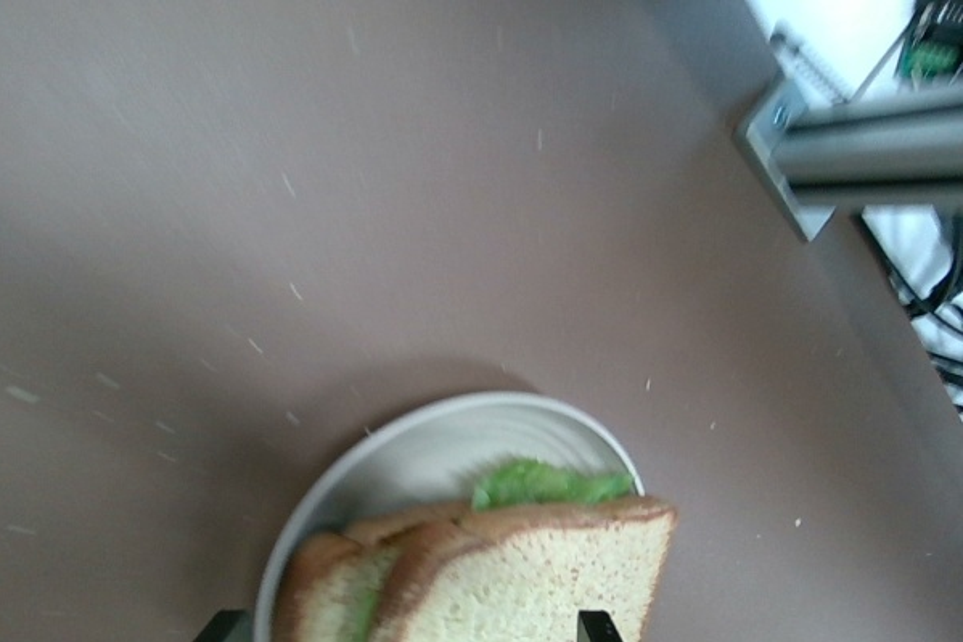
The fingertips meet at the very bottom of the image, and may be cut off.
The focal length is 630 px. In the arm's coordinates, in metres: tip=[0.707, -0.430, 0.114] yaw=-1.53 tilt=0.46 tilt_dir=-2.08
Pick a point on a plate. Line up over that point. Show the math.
Plate: at (428, 457)
Where the gripper would land: (329, 473)
Gap right in the image ≈ 0.048 m
Gap up in the image ≈ -0.007 m (measured parallel to the ground, though from here the point appears above the landing spot)
Image right, in the arm's axes = (cos(yaw), sin(yaw)) = (cos(-1.53), sin(-1.53)) = (0.041, -0.999)
Image up, in the arm's axes = (-sin(yaw), cos(yaw)) = (0.999, 0.041)
Move = gap right × image right + gap up × image up = 0.048 × (0.041, -0.999) + (-0.007) × (0.999, 0.041) = (-0.005, -0.048) m
Target = tip + move = (0.707, -0.430) + (-0.005, -0.048) = (0.702, -0.478) m
Length of the move = √((-0.005)² + (-0.048)²) = 0.048 m
Lined up already (within 0.02 m)? 0.048 ≥ 0.02, so no
